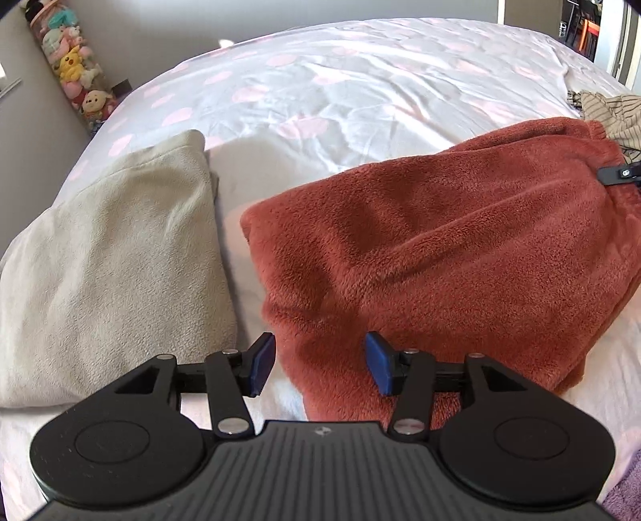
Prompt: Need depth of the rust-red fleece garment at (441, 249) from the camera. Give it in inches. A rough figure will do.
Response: The depth is 7 in.

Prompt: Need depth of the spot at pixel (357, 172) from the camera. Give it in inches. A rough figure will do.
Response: The depth is 9 in.

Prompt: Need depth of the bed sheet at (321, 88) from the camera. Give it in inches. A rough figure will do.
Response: The depth is 17 in.

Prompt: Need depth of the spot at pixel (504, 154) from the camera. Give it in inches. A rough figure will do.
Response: The depth is 9 in.

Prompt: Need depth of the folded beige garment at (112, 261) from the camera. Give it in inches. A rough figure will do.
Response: The depth is 9 in.

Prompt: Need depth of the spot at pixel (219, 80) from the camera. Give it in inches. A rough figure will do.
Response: The depth is 22 in.

